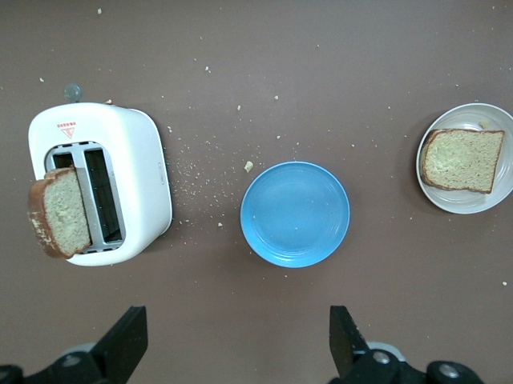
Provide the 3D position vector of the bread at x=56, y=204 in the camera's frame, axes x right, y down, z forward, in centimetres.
(-24.1, 1.1, 36.5)
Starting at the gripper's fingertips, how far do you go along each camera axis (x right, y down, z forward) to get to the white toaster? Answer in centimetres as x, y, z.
(-18.1, -13.1, 23.5)
